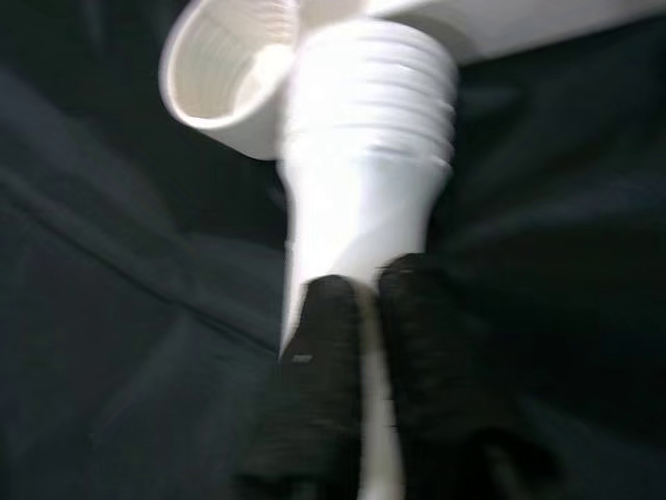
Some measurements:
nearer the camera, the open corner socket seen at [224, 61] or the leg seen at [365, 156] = leg
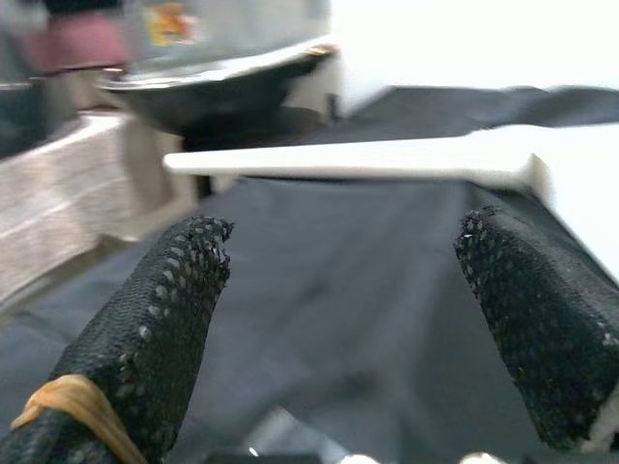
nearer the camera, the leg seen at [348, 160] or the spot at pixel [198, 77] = leg seen at [348, 160]
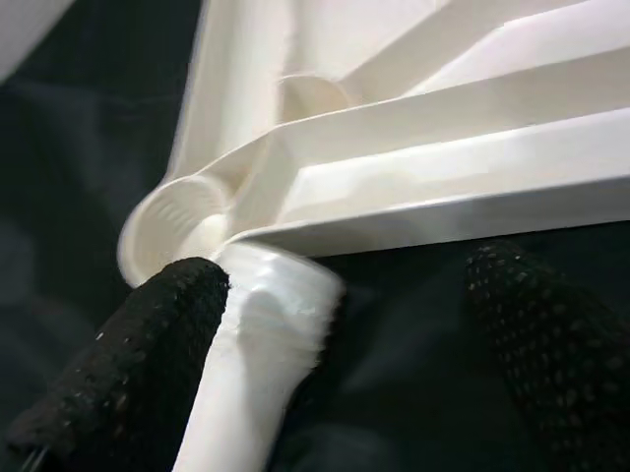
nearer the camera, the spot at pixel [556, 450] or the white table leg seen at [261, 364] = spot at pixel [556, 450]
